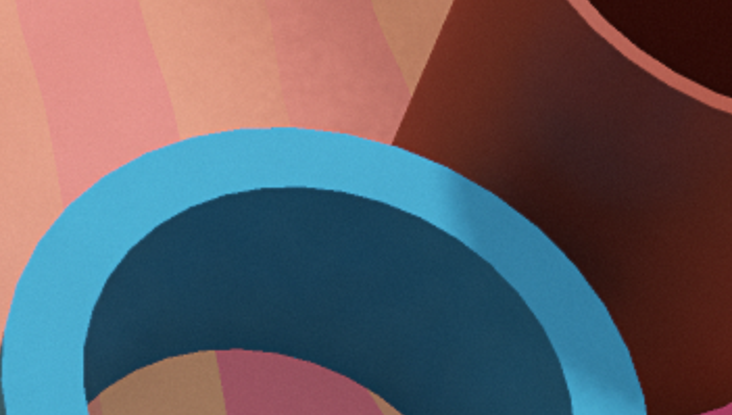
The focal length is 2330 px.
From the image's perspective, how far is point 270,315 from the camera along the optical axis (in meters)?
0.401

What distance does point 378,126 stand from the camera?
0.448 meters

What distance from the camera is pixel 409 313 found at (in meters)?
0.392

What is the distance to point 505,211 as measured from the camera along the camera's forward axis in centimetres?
38.0

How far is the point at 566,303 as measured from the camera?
1.220 feet

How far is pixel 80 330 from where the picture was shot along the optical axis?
34.5 centimetres

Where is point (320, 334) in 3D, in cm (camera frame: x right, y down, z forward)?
(-0.8, 2.2, 40.5)

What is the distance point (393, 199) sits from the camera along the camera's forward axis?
14.78 inches

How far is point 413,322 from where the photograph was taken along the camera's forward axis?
39.3 cm

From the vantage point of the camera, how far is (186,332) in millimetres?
399
